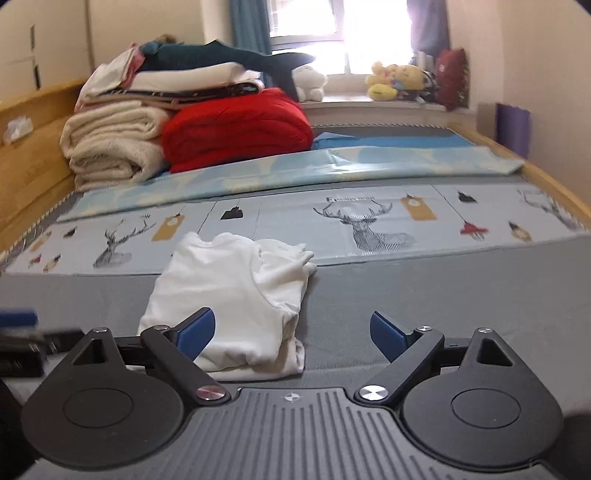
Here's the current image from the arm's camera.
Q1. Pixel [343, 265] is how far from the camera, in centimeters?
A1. Approx. 47.1 centimeters

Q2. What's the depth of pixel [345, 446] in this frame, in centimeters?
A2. Approx. 4.2 centimeters

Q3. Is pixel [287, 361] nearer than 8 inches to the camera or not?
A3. No

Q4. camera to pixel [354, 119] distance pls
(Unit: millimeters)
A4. Approx. 1347 millimeters

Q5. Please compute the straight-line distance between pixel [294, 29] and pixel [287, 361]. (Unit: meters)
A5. Approx. 2.379 meters

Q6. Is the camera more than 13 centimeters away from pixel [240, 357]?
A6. Yes

